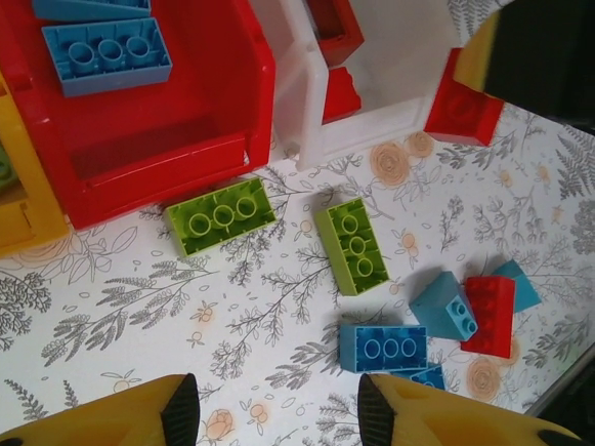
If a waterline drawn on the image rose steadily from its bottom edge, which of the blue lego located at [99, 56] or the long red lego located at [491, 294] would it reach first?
The long red lego.

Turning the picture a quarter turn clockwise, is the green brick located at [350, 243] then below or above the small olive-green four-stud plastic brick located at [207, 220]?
Below.

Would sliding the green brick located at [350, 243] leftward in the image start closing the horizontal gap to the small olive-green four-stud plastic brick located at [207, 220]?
Yes.

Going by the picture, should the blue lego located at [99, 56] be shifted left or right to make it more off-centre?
Left.

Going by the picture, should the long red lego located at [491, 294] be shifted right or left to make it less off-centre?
Left.

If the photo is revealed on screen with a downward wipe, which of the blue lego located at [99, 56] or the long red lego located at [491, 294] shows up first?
The blue lego.

